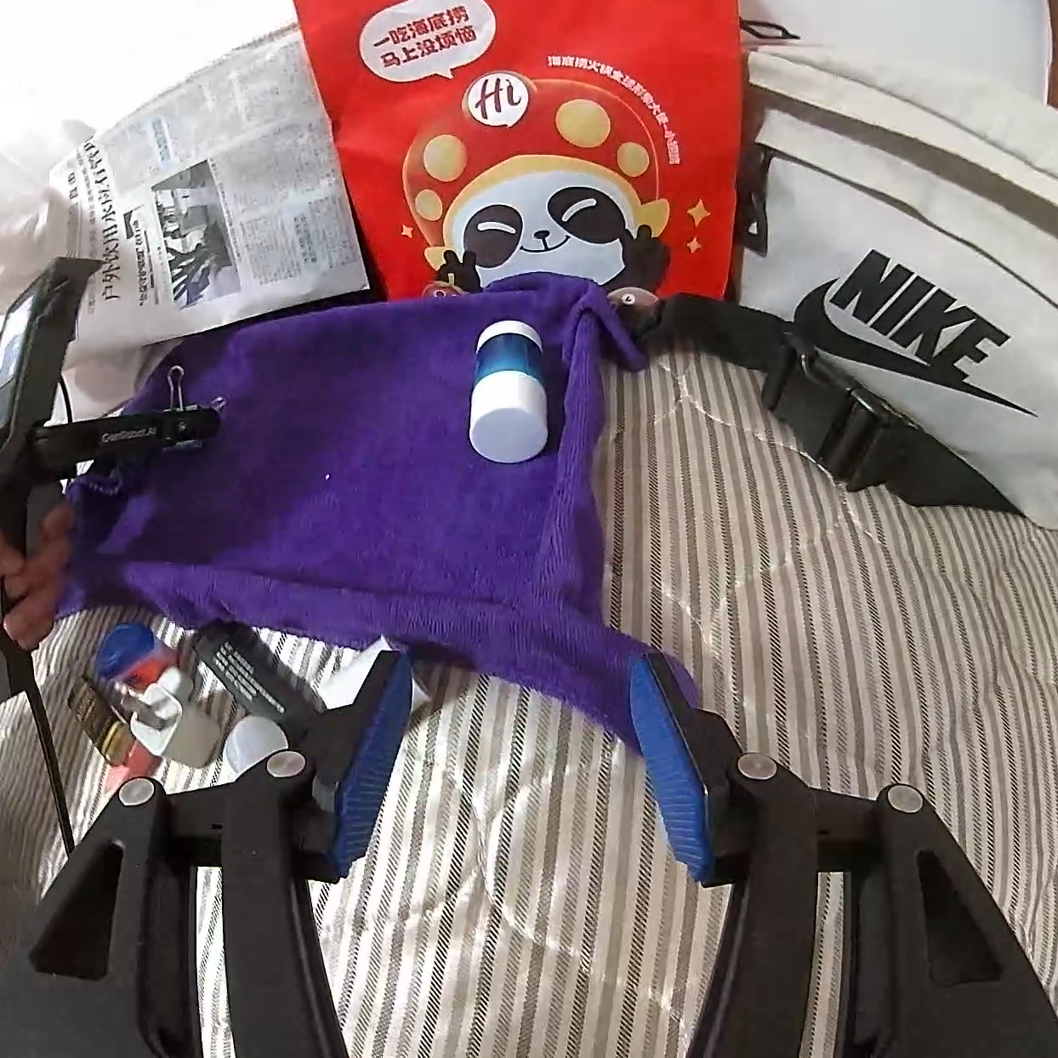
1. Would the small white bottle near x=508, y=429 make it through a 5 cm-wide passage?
yes
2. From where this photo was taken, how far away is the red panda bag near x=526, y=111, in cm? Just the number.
20.8
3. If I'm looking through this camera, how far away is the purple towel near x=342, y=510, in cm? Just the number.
24.8
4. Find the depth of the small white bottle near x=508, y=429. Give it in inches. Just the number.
9.2
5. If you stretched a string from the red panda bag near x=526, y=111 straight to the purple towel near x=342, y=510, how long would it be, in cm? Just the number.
23.0
